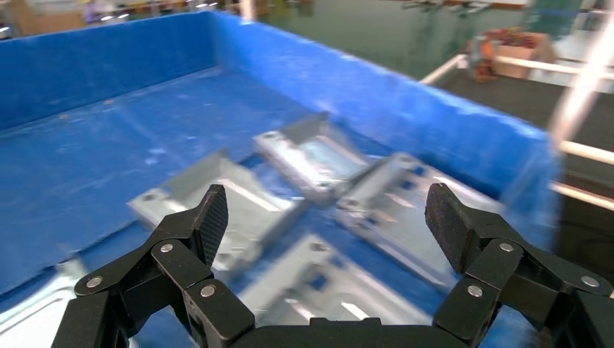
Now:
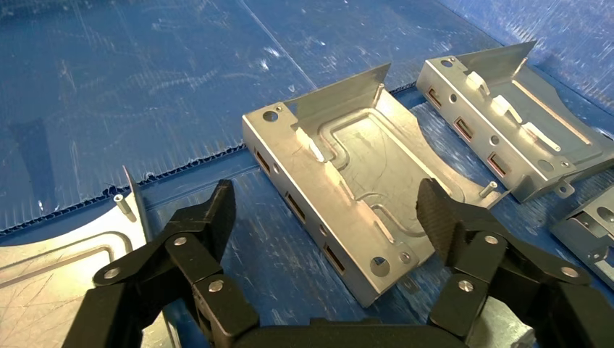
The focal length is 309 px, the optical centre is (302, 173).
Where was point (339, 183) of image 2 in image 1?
hidden
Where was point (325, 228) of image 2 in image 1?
hidden
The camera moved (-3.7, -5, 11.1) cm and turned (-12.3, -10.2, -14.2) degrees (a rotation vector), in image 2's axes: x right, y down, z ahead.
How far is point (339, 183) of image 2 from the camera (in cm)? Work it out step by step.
In image 1: hidden, so can't triangulate
Depth ≈ 19.6 cm
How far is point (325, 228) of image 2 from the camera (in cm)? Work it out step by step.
In image 1: hidden, so can't triangulate
Depth ≈ 18.1 cm
